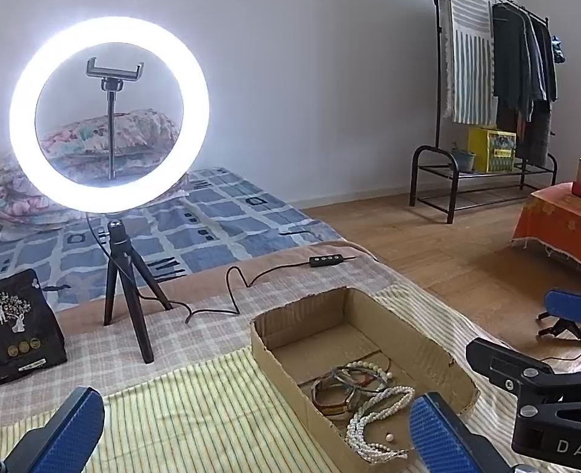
What's the distance from my viewpoint to the surface at (261, 262)?
[A] 46 centimetres
[B] 124 centimetres
[C] 75 centimetres
C

In this picture, how far from the camera is the surface at (310, 458)?
[A] 33 centimetres
[B] 59 centimetres
[C] 19 centimetres
[D] 11 centimetres
A

Guess how far the surface at (85, 133) is from the lens.
[A] 102 centimetres
[B] 66 centimetres
A

Tell me which of the surface at (42, 175) and the surface at (233, 66) sits nearer to the lens.
[A] the surface at (233, 66)
[B] the surface at (42, 175)
B

Please report the distance between the lens and the surface at (299, 230).
[A] 97 centimetres
[B] 44 centimetres
A

